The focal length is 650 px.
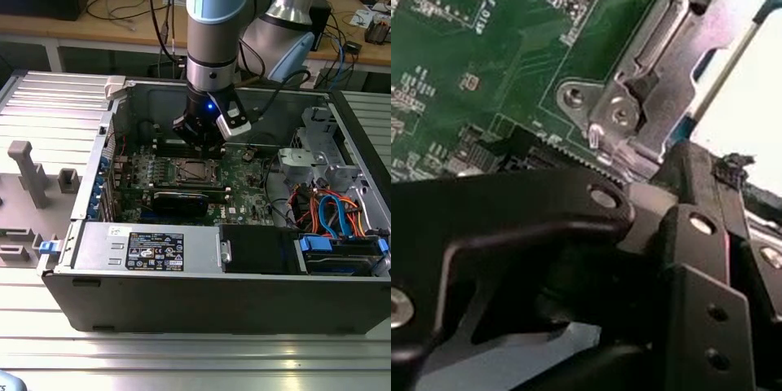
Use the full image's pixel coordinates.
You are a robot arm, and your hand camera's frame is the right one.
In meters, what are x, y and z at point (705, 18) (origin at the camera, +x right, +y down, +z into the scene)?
(0.028, -0.041, 0.150)

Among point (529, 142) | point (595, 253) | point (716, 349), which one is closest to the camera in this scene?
point (716, 349)

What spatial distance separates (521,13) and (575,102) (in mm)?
26

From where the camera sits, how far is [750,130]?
0.16m

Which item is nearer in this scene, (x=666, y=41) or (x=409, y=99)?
(x=666, y=41)

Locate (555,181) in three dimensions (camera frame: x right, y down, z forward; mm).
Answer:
(-5, -2, 109)

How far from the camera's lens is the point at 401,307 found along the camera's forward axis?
73mm

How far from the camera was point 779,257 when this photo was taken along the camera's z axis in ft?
0.41

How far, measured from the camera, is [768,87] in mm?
154

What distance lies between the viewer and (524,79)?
0.17 m

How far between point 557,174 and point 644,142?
0.06 m

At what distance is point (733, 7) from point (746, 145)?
35 millimetres

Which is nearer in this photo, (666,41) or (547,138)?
(666,41)

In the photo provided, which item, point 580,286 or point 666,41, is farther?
point 666,41

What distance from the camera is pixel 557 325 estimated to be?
10.7cm

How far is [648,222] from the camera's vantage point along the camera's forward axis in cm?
12.0

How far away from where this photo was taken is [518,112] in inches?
7.03

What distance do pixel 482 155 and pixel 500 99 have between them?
0.02 meters

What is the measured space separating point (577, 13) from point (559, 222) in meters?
0.08

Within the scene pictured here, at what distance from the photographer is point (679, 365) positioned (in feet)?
0.25

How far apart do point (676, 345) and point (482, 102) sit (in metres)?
0.12

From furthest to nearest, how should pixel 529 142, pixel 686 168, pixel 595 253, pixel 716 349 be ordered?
pixel 529 142 → pixel 686 168 → pixel 595 253 → pixel 716 349

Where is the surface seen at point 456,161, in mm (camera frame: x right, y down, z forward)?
(-36, -9, 188)
